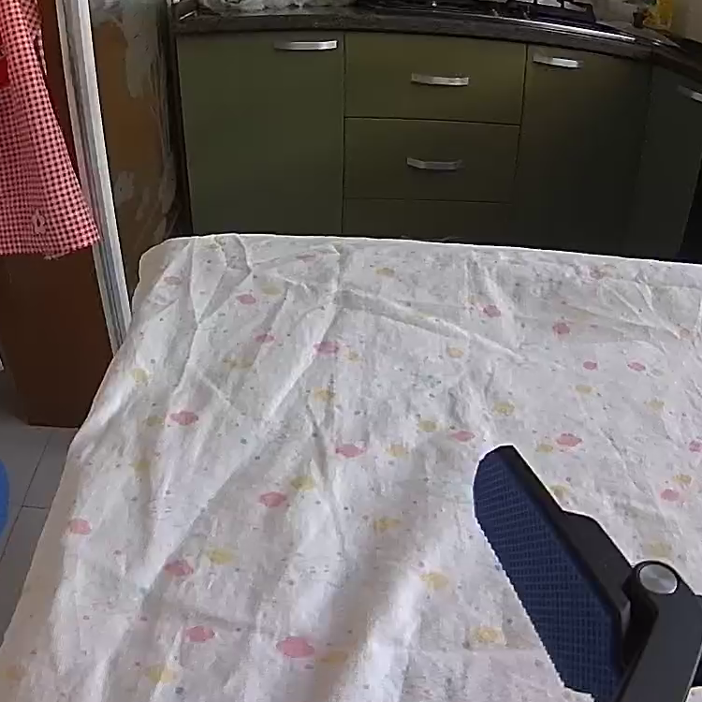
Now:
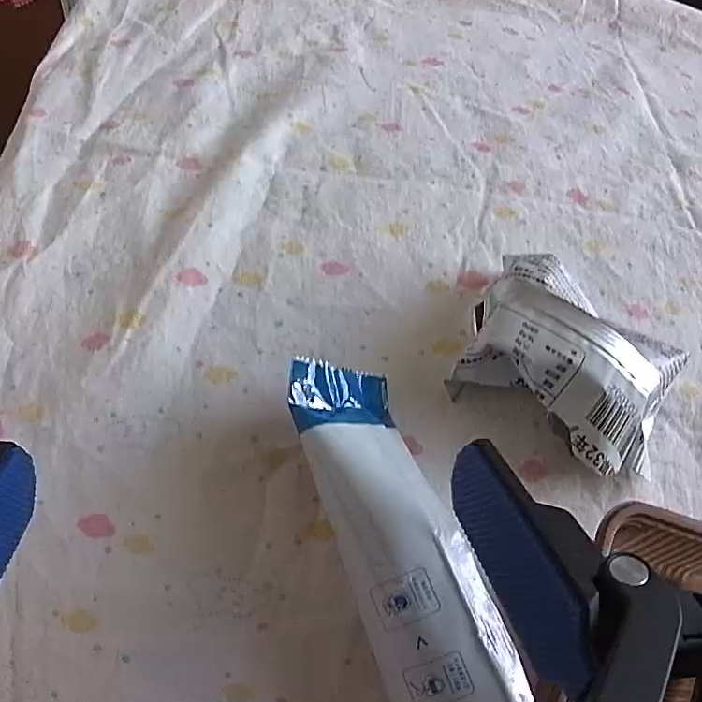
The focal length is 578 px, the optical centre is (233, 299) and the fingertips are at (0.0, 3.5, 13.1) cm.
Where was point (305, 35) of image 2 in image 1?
[418, 411]
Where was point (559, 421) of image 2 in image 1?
out of view
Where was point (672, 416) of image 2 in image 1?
out of view
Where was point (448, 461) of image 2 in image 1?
out of view
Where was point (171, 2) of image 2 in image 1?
[247, 353]
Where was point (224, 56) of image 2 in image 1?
[322, 453]
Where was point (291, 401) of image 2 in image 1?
out of view
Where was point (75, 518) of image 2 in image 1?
out of view
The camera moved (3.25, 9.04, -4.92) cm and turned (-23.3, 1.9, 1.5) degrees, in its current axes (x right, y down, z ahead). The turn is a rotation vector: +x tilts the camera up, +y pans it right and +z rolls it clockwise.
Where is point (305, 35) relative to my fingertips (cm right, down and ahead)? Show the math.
Same point in image 1: (418, 411)
Lens distortion: too large to triangulate
Estimated depth ≈ 28.3 cm
Right of the camera ≈ 3.8 cm
Down from the camera ≈ -14.1 cm
Offset = (right, down, depth) - fingertips = (3.8, -14.1, 28.3) - (0.0, 3.5, 13.1) = (3.8, -17.6, 15.2) cm
Between the fingers? no
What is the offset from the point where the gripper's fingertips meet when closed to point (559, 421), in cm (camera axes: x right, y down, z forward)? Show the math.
Same point in image 1: out of view, so can't triangulate
Estimated depth ≈ 14.6 cm
Right of the camera ≈ 9.5 cm
Down from the camera ≈ 3.6 cm
Offset = (right, down, depth) - fingertips = (9.5, 3.6, 14.6) - (0.0, 3.5, 13.1) = (9.5, 0.1, 1.5) cm
Between the fingers? no
